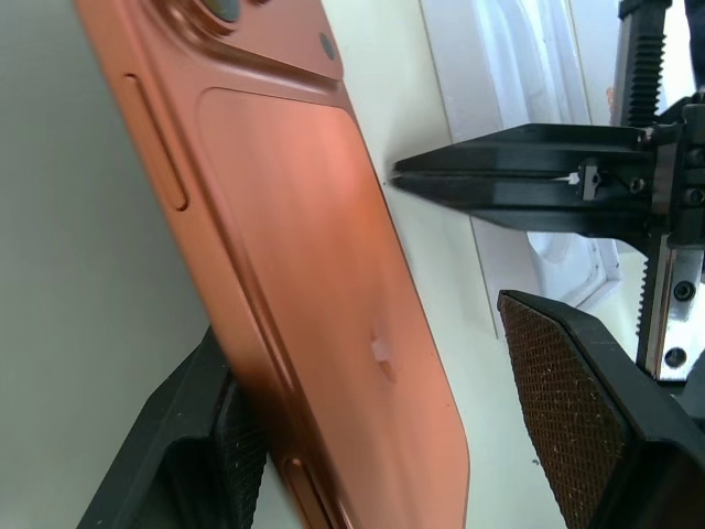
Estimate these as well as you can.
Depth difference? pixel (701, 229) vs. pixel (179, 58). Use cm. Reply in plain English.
It's 5.7 centimetres deeper.

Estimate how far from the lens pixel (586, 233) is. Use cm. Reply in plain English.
13.4 centimetres, roughly.

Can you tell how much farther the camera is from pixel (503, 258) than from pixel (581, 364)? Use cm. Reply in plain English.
Around 13.0 centimetres deeper.

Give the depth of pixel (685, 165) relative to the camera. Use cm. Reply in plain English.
Estimated at 12.1 centimetres.

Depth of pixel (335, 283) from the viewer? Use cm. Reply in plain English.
Estimated at 9.2 centimetres.

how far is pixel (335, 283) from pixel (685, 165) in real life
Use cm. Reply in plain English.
Roughly 10.7 centimetres.

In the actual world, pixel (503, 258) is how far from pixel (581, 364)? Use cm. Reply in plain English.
Around 13.6 centimetres, point to point.

